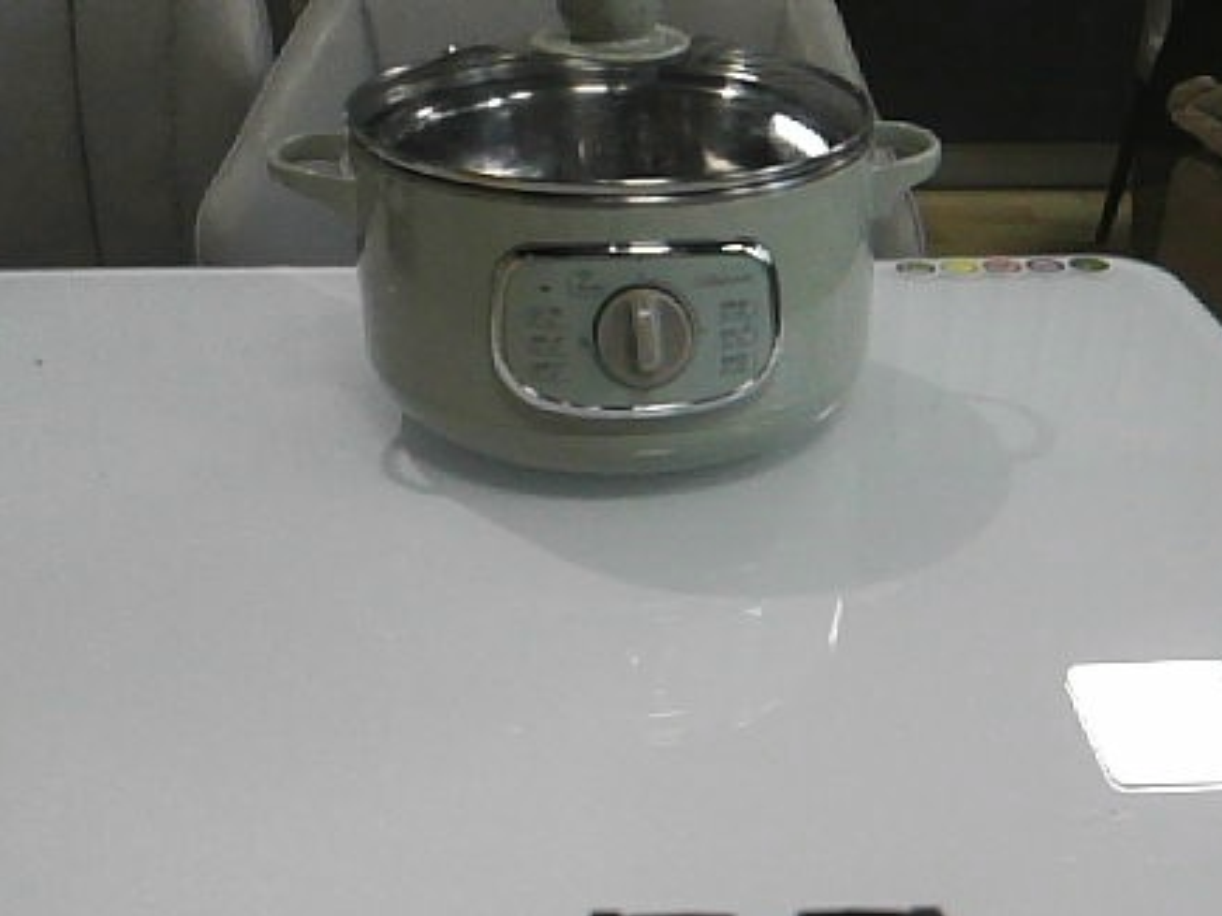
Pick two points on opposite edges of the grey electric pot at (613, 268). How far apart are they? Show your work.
Physical size: about 17.9 cm
Edge pixels: (601, 62), (611, 470)
Size in pixels = sqrt((611 - 601)^2 + (470 - 62)^2) = 408 px
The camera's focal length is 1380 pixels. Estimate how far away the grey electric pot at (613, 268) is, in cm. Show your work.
Depth = focal length * physical size / size in pixels = 1380 * 17.9 / 408 = 60.5 cm
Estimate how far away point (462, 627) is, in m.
0.540
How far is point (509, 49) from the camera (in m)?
0.641
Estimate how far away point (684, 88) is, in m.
0.616
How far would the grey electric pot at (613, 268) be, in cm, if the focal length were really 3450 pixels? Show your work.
Depth = focal length * physical size / size in pixels = 3450 * 17.9 / 408 = 151.4 cm
